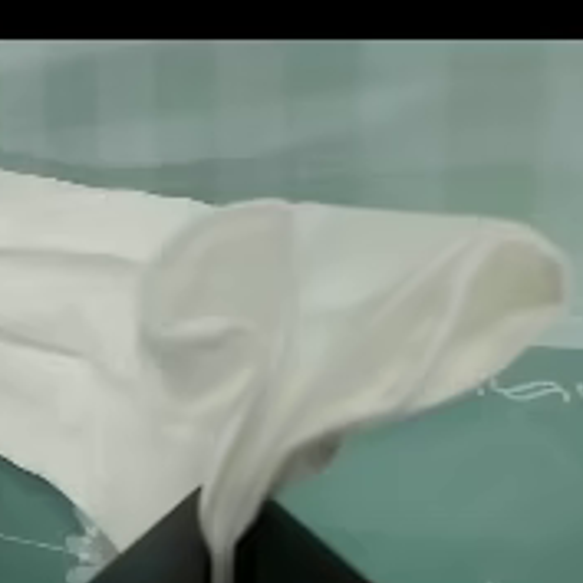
Along the camera's viewing axis, the spot at pixel <449, 410> is 13.7 in out.
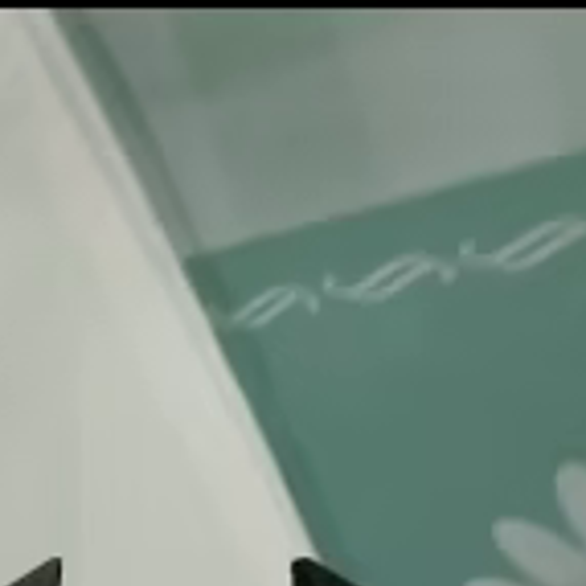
Along the camera's viewing axis, the spot at pixel <497, 309> is 9.7 in out.
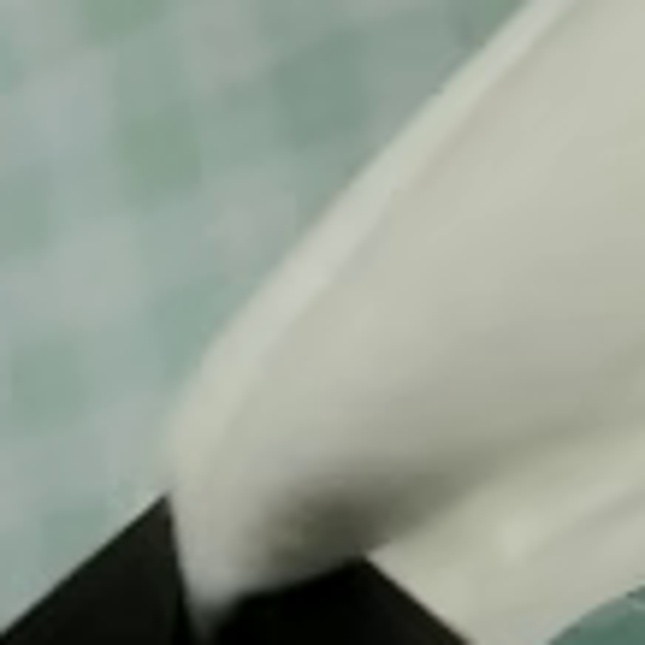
Along the camera's viewing axis, the spot at pixel <269, 20> is 22.8 in out.
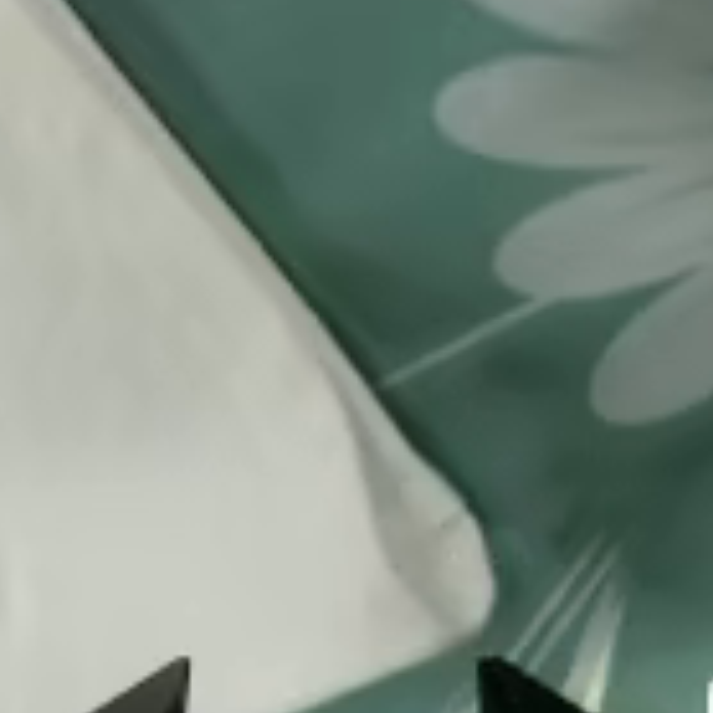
Along the camera's viewing axis, the spot at pixel <274, 566> is 8.5 in out.
